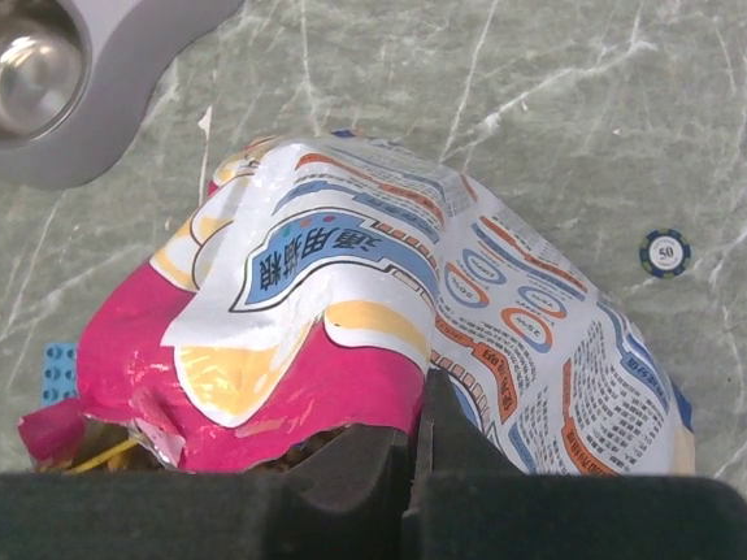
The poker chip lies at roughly 45 centimeters from the camera.
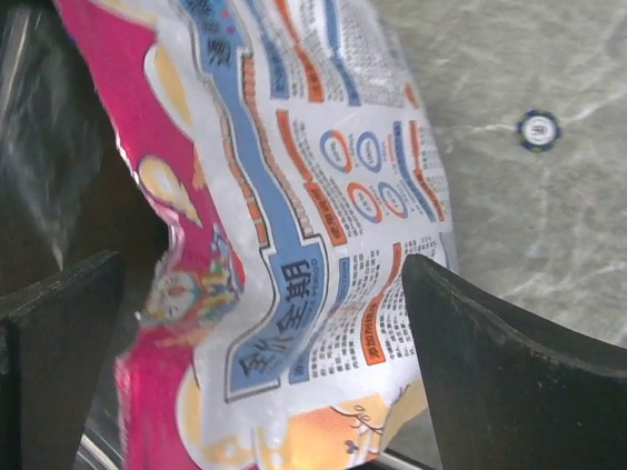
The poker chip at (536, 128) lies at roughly 45 centimeters from the camera.
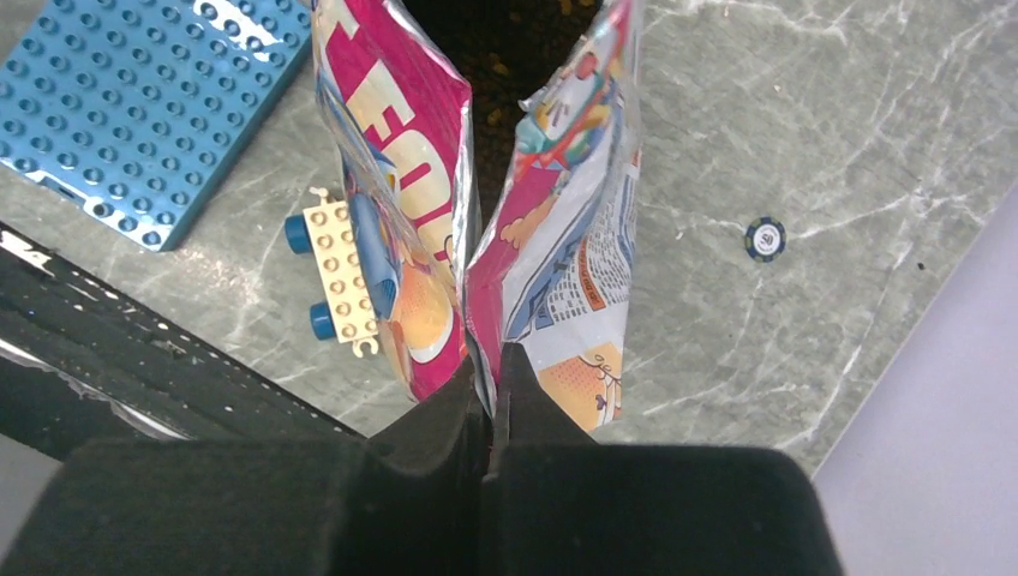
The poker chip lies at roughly 46 centimeters from the camera.
